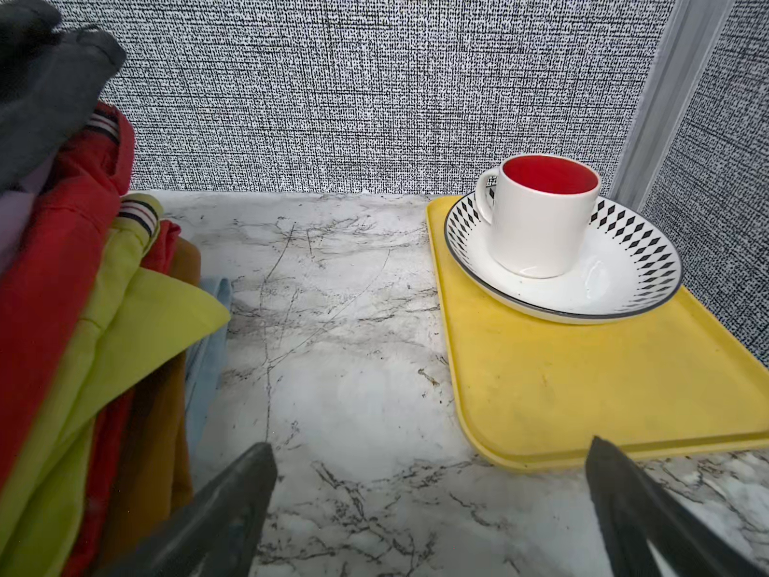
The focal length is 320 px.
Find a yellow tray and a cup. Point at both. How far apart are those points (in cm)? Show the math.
Yellow tray: at (608, 388), depth ≈ 22.5 cm
Cup: at (543, 218), depth ≈ 26.1 cm
Offset across the image ≈ 12.1 cm
Depth offset = 26.1 - 22.5 = 3.6 cm
Straight-line distance = √(offset across the image² + depth offset²) = √(12.1² + 3.6²) = 12.6 cm
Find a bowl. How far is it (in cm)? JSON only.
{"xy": [608, 277], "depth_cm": 30.4}
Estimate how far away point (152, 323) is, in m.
0.169
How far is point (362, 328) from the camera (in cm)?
26.4
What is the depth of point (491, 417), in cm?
20.7
